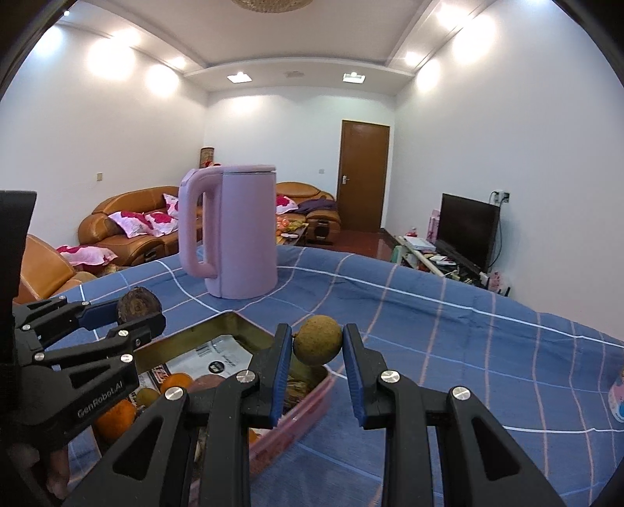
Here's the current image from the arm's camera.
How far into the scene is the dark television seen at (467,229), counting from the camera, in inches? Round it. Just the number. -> 58
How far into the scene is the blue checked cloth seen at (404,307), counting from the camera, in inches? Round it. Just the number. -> 13
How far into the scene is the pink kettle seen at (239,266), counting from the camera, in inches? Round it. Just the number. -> 14
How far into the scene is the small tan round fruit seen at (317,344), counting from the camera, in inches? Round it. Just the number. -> 4
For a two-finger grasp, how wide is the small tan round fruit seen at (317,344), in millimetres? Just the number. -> 22
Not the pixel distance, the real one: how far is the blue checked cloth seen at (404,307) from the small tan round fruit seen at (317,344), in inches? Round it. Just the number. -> 10
